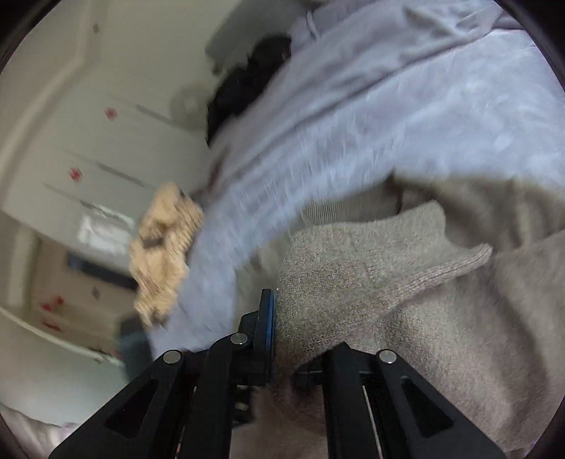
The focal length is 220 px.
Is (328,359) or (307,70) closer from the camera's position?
(328,359)

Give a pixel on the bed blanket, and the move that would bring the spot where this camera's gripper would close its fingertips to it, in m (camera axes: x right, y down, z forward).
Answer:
(406, 117), offset (0.134, -0.167, 0.042)

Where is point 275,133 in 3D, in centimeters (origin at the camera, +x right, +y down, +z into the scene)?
(-0.4, -23.4, 43.4)

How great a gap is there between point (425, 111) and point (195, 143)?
7.234 feet

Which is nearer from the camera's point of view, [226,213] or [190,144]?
[226,213]

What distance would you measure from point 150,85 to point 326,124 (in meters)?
2.207

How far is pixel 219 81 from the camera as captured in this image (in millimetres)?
1564

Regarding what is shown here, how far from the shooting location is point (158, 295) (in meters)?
0.617

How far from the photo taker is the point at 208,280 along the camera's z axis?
18.45 inches

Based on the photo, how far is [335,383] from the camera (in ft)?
0.180

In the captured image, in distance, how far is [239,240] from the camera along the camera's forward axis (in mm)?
403

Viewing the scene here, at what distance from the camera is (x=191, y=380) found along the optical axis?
62 millimetres

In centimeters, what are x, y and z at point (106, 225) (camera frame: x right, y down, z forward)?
(-147.5, -13.3, 144.7)

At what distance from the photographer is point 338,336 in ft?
0.252

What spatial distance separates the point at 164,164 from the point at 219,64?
1.031 metres

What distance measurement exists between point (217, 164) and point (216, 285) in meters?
0.434

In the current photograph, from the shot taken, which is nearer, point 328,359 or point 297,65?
point 328,359

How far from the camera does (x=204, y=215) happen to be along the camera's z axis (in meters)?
0.674

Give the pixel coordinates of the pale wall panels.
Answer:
(88, 155)
